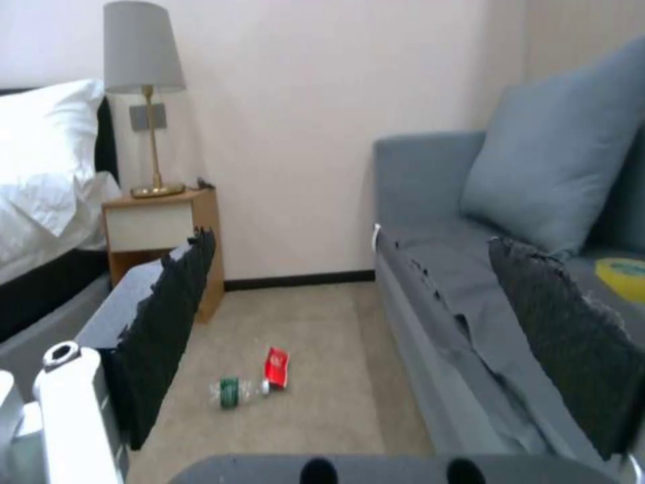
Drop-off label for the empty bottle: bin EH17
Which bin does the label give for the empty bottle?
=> The label says the empty bottle goes in bin EH17.
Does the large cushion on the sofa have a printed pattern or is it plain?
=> The cushion is plain, with no printed pattern.
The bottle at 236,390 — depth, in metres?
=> Around 1.00 m.
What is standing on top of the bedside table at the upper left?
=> It is a table lamp with a grey shade and a gold-coloured stem.
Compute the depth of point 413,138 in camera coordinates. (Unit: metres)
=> Around 1.54 m.
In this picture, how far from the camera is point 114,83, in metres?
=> Around 1.31 m.
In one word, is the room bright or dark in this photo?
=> Bright
